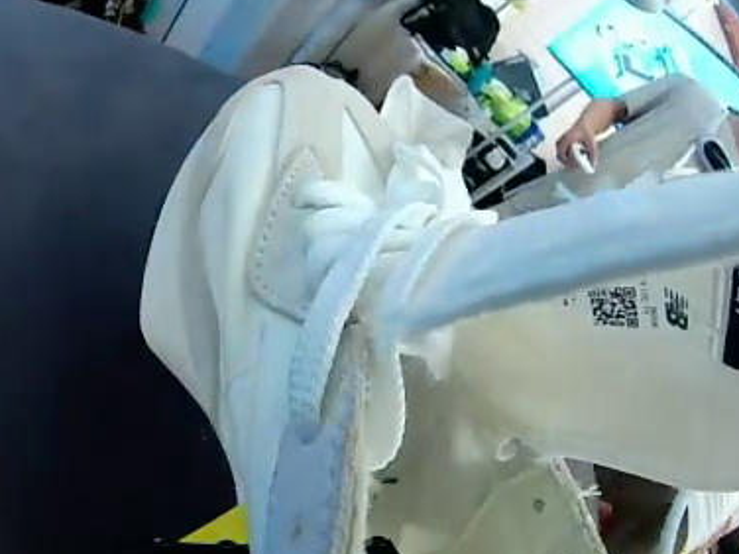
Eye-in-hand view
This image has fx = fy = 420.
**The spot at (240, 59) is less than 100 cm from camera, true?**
Yes.

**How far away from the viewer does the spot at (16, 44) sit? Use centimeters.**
The spot at (16, 44) sits about 23.0 cm away.

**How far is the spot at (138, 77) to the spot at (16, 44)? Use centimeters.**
Roughly 13.0 cm.

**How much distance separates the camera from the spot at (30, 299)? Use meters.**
I'd say 0.162 m.

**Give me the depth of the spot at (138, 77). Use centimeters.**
The depth is 31.0 cm.

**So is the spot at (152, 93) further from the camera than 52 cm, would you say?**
No.

